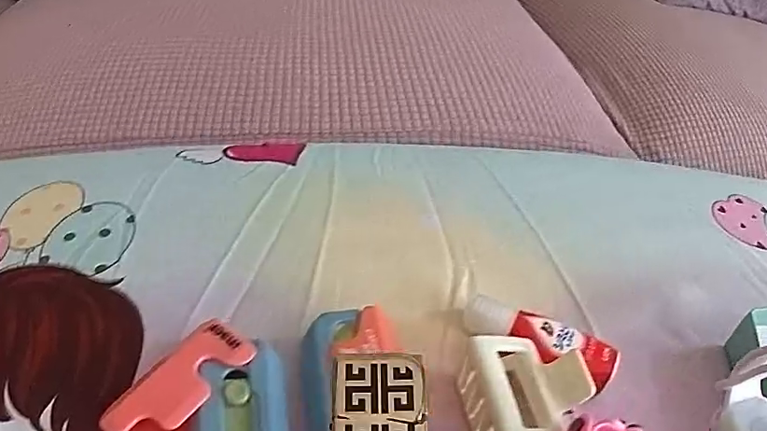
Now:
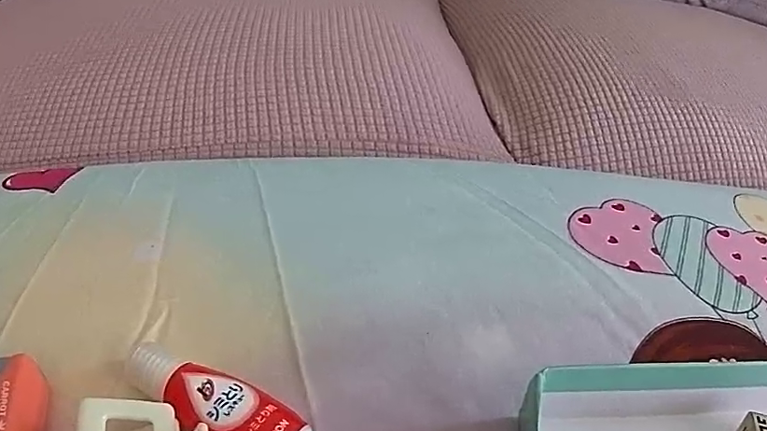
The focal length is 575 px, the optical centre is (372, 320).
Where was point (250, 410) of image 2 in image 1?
[582, 341]
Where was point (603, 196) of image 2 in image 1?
[727, 192]
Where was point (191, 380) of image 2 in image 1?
[533, 321]
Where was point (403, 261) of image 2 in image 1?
[622, 237]
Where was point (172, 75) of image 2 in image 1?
[349, 63]
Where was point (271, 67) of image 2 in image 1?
[439, 64]
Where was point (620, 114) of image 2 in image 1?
[712, 121]
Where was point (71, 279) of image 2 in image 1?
[364, 243]
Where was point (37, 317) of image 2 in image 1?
[345, 276]
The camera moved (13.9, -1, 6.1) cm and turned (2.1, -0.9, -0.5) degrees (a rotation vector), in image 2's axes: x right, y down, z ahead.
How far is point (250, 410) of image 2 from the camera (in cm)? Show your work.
Same point in image 1: (582, 341)
Lens distortion: too large to triangulate
Depth ≈ 18.5 cm
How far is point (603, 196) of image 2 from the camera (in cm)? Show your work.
Same point in image 1: (727, 192)
Lens distortion: too large to triangulate
Depth ≈ 29.7 cm
